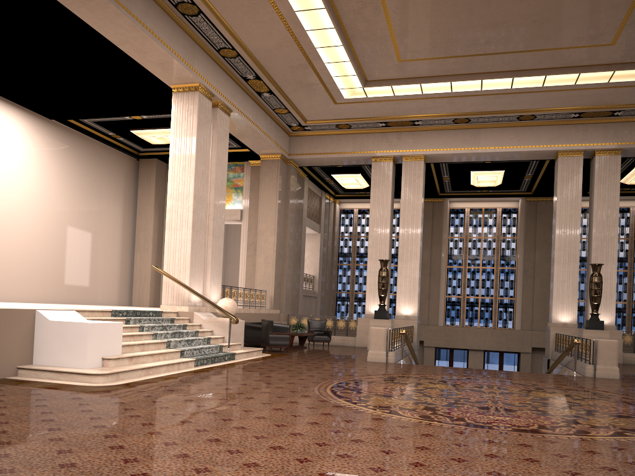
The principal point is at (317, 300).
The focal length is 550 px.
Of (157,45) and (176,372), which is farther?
(157,45)

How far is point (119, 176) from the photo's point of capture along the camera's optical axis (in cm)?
1915

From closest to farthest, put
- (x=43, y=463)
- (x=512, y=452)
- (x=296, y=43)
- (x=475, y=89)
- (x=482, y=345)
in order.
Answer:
(x=43, y=463) → (x=512, y=452) → (x=296, y=43) → (x=475, y=89) → (x=482, y=345)

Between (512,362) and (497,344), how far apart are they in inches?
45.0

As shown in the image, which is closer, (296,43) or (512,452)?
(512,452)

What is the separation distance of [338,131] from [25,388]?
14.1m

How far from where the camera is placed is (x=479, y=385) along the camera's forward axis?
9.33 metres

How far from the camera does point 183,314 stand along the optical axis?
12.8 meters

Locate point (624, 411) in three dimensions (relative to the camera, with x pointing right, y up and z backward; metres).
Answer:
(4.04, -1.47, -7.20)

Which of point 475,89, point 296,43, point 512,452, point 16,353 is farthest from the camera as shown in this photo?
point 475,89

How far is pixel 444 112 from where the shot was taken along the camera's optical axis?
16.6 m

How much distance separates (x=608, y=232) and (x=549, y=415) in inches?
465

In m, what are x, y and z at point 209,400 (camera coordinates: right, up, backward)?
(-1.30, -1.20, -6.59)

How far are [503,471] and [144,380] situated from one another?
5507 millimetres

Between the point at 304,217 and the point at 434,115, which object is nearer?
the point at 434,115

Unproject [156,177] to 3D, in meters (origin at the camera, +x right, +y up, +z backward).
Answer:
(-5.83, 4.46, -19.78)

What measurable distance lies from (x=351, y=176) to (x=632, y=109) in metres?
9.53

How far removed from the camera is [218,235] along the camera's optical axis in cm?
1422

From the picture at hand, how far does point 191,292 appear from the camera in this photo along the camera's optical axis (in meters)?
12.9

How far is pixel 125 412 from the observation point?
5630 mm

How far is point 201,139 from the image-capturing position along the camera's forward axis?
13149mm

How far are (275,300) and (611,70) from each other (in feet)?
37.8

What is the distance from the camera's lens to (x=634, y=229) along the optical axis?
22718 millimetres
